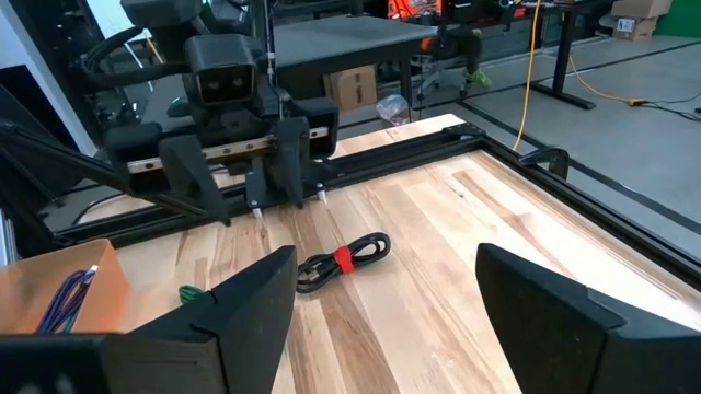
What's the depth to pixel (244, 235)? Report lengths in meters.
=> 0.518 meters or so.
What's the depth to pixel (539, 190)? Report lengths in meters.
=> 0.521 meters or so.
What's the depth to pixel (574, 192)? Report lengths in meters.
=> 0.492 meters or so.
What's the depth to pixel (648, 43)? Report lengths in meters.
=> 3.719 meters or so.
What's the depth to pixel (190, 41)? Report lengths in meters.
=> 0.250 meters or so.
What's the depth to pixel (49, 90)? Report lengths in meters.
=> 2.724 meters or so.
